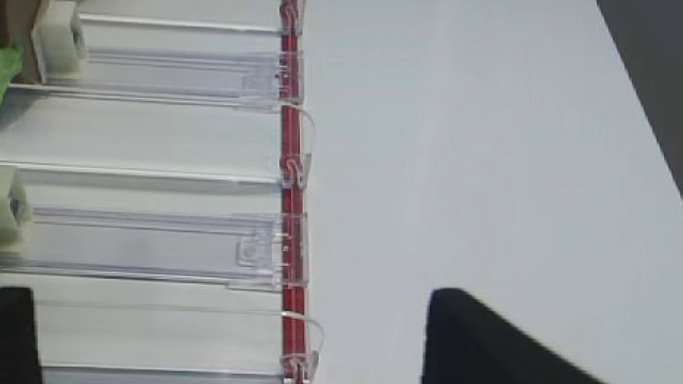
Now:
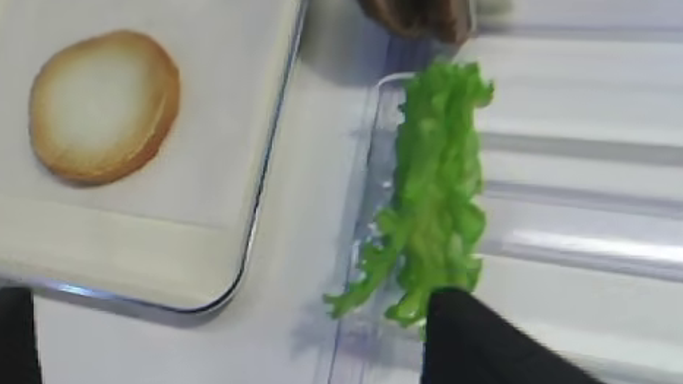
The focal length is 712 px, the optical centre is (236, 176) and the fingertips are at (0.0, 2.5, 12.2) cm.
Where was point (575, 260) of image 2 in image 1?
[102, 273]
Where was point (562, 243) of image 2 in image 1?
[95, 258]
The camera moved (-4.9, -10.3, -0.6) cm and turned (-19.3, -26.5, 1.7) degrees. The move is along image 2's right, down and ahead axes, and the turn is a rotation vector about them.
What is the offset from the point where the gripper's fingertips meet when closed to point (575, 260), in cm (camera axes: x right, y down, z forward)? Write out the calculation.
In image 1: (102, 273)
Lens distortion: small
Without the rotation = (102, 273) rotated by (19.3, 26.5, -1.7) degrees = (441, 24)
Disparity in y = 24 - 260 = -236 px
Pixels from centre = 24 - 176 = -152 px
Depth = (focal length × move down - pixels from centre × move ahead) / disparity = (712 × (-10.3) - (-152) × (-0.6)) / (-236) = (-7333.6 - 91.2) / (-236) = -7424.8 / (-236) = 31.5 cm
Right of the camera ≈ 14.8 cm
Down from the camera ≈ 3.7 cm
Offset = (right, down, depth) - fingertips = (14.8, 3.7, 31.5) - (0.0, 2.5, 12.2) = (14.8, 1.2, 19.3) cm
Between the fingers? no
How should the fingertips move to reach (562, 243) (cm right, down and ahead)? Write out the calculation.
In image 1: (95, 258)
Lens distortion: small
Without the rotation = (95, 258) rotated by (19.3, 26.5, -1.7) degrees = (433, 9)
Disparity in y = 9 - 243 = -234 px
Pixels from centre = 9 - 176 = -167 px
Depth = (focal length × move down - pixels from centre × move ahead) / disparity = (712 × (-10.3) - (-167) × (-0.6)) / (-234) = (-7333.6 - 100.2) / (-234) = -7433.8 / (-234) = 31.8 cm
Right of the camera ≈ 14.4 cm
Down from the camera ≈ 2.9 cm
Offset = (right, down, depth) - fingertips = (14.4, 2.9, 31.8) - (0.0, 2.5, 12.2) = (14.4, 0.4, 19.6) cm
Between the fingers? no
